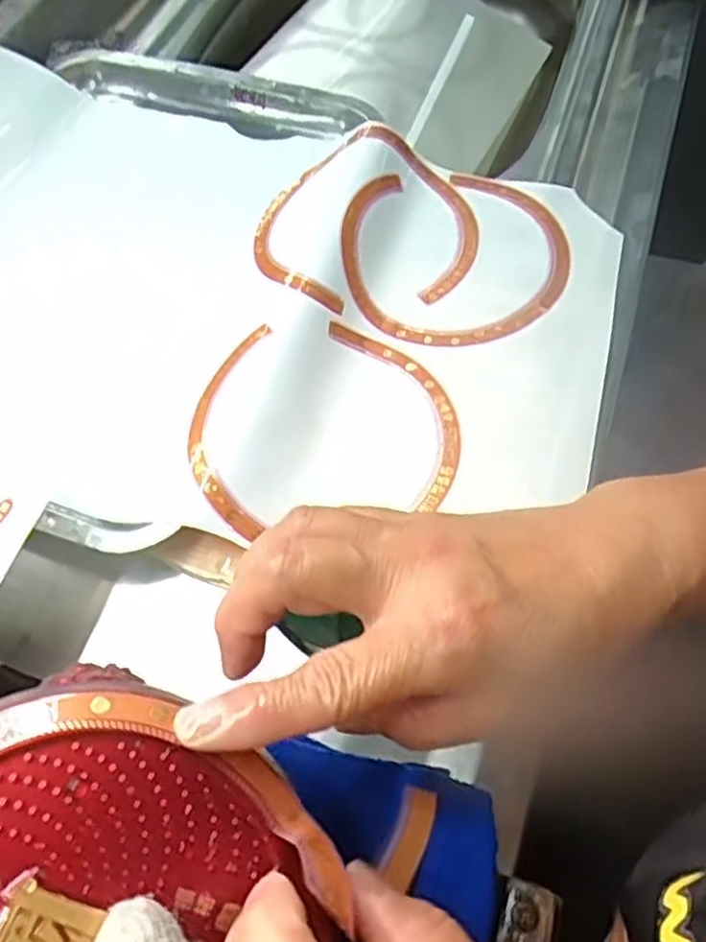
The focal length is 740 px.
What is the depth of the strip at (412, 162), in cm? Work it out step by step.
Endpoints: (407, 143), (271, 279)
True size ≈ 12.0 cm
Apparent size = √((407 − 271)² + (279 − 143)²) = 192 px
Distance from the camera = focal length × true size / apparent size = 740 × 12.0 / 192 = 46.2 cm
